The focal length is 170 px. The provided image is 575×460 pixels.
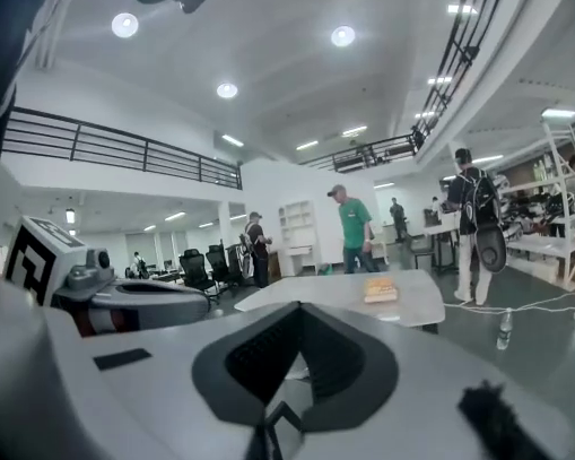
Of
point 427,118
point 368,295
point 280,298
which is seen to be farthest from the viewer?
point 427,118

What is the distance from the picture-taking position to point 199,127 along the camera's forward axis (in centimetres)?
442.0

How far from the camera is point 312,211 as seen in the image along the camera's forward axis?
4327 mm

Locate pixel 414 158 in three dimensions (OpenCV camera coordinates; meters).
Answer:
(3.864, -2.157, 4.120)

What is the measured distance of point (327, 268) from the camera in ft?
13.318

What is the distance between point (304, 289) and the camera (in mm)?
1193

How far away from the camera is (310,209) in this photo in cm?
434.0

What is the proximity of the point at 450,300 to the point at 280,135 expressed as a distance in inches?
258.25

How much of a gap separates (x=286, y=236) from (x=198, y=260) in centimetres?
224.6

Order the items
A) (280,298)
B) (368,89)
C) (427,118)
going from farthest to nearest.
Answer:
(368,89)
(427,118)
(280,298)

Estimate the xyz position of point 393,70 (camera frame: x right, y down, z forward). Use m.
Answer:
(2.806, -4.308, 2.942)

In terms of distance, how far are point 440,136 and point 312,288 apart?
4098 mm

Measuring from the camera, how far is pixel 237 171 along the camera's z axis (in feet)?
17.467

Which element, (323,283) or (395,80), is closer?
(323,283)

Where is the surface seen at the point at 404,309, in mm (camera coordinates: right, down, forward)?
(504, 357, 612)

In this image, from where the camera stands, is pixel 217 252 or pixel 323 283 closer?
pixel 323 283

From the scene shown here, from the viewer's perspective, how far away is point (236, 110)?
434.9cm

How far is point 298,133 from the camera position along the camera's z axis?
18.741 ft

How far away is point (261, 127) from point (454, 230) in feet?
20.069

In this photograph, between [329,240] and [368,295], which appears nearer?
[368,295]

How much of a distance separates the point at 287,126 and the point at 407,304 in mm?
6371

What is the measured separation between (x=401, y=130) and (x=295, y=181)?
4131mm

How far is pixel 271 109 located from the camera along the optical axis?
4564mm
